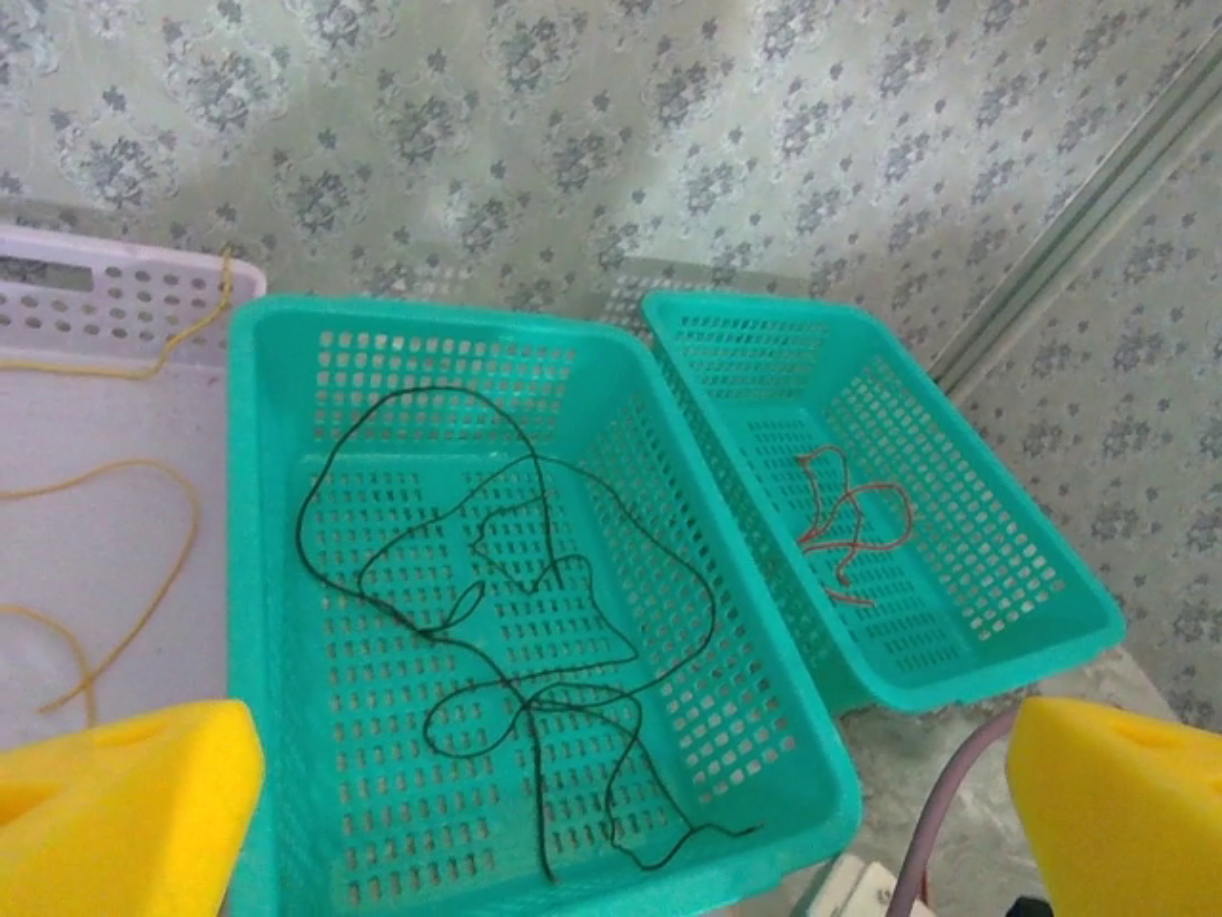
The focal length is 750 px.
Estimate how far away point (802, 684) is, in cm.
37.6
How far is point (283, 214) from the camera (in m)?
0.51
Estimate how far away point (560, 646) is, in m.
0.46
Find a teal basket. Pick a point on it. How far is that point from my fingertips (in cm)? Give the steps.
Where the fingertips would meet: at (630, 741), depth ≈ 9.3 cm
Teal basket: at (375, 822), depth ≈ 35.5 cm
Ahead = object depth − fingertip depth = 35.5 − 9.3 = 26.2 cm
Right of the fingertips ≈ -11.8 cm
Down from the fingertips ≈ 13.8 cm
Distance = √(ahead² + right² + down²) = √(26.2² + (-11.8)² + 13.8²) = 31.9 cm
